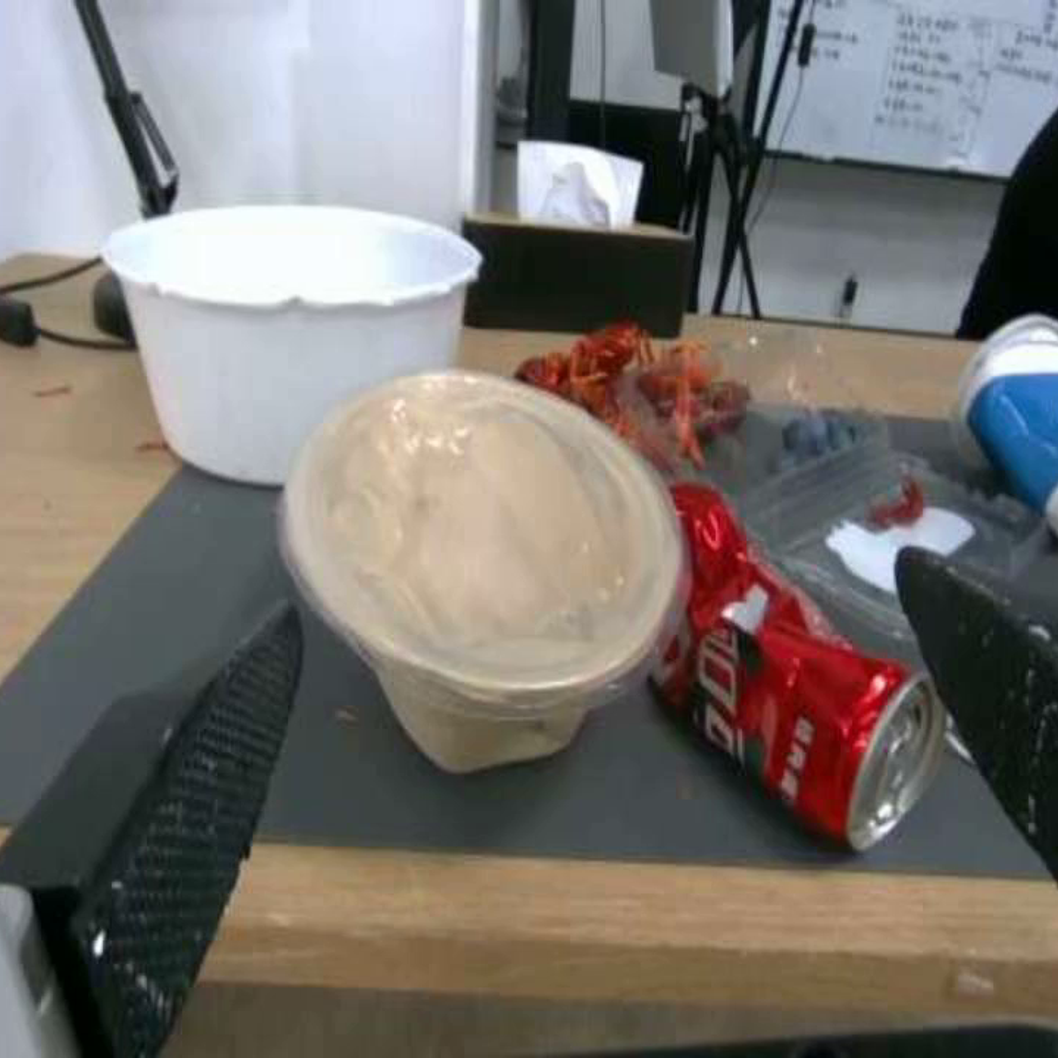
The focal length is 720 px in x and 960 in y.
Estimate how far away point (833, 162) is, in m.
2.505
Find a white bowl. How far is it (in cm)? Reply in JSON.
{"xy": [272, 310], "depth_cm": 36.3}
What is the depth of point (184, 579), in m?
0.344
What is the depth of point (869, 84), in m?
2.399
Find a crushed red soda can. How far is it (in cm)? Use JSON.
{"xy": [836, 729], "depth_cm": 22.9}
